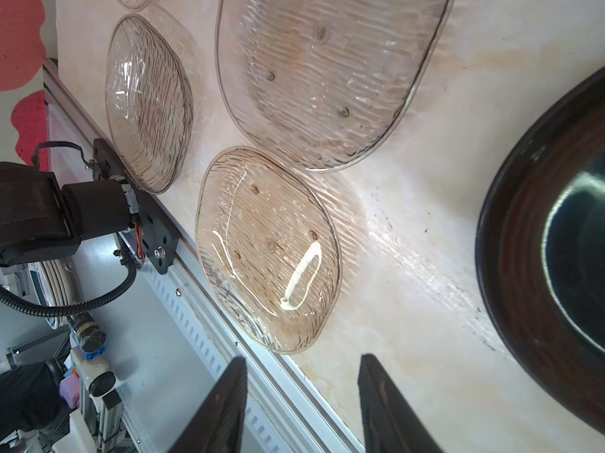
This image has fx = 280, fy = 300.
the surface at (183,108) camera depth (mm):
257
depth of the surface at (259,308) (mm):
257
the surface at (312,252) → the surface at (183,108) length (mm):
181
the surface at (601,227) range from camera (mm):
110
the surface at (312,252) camera distance (mm):
206
which nearer the surface at (454,149) or the surface at (54,89):
surface at (454,149)
